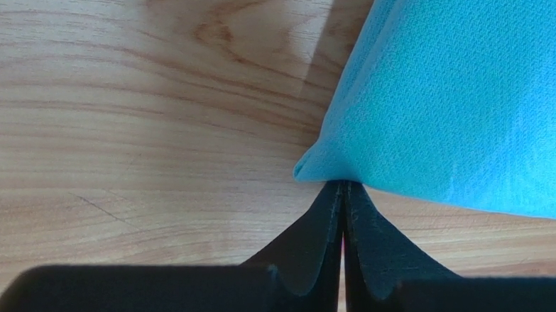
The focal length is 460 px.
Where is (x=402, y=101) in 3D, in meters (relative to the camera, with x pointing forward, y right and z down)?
(0.123, 0.034, -0.015)

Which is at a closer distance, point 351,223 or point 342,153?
point 351,223

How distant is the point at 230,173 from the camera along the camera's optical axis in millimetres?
142

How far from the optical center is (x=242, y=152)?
0.452 ft

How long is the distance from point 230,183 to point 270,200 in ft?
0.05

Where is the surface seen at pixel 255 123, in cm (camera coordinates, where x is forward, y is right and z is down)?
(13.2, -0.6, -0.9)

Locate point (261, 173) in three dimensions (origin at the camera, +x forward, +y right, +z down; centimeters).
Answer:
(14.4, -0.4, 0.5)

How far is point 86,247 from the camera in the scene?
15.1 cm

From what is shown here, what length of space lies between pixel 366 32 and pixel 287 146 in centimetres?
4.2

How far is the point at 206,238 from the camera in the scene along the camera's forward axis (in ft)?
0.52

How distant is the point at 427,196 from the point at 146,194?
0.286 feet

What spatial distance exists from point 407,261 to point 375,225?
0.02m

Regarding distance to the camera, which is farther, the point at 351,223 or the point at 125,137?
the point at 125,137

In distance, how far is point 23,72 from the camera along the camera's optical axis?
11.3 cm

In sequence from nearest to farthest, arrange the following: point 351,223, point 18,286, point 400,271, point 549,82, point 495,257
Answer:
point 18,286
point 400,271
point 351,223
point 549,82
point 495,257

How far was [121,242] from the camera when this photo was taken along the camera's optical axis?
0.498 feet

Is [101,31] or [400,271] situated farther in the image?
[101,31]

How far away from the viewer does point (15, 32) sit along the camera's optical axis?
0.11 metres

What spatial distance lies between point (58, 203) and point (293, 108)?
71 mm

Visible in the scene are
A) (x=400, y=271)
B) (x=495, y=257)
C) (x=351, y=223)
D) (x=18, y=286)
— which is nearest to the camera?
(x=18, y=286)

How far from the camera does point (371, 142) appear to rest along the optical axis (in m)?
0.13

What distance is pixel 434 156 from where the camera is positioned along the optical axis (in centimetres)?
13.7

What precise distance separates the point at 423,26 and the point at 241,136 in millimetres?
59
